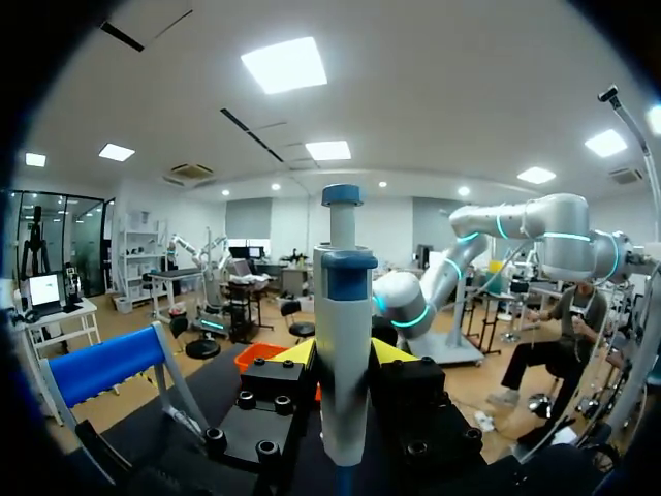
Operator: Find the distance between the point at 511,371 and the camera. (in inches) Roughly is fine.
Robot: 44
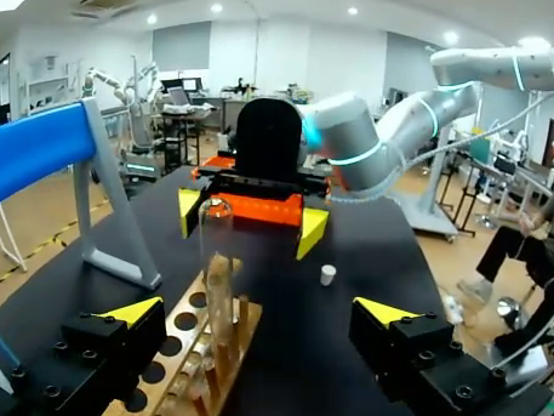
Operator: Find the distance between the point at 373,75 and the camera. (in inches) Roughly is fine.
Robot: 175
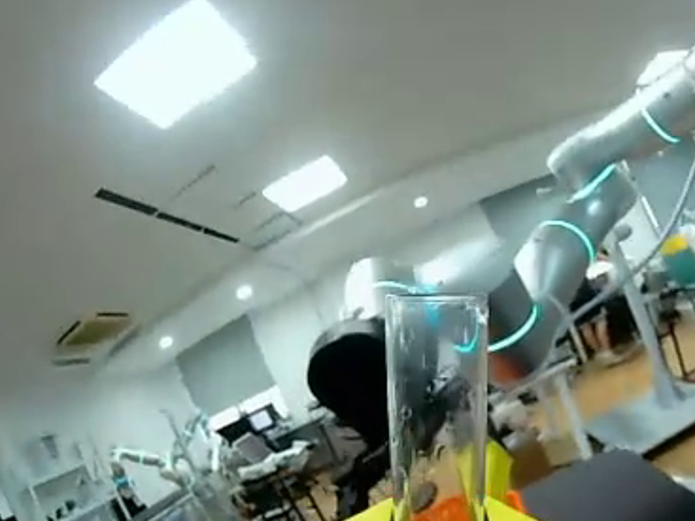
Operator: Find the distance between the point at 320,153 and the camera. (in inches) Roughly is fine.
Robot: 119
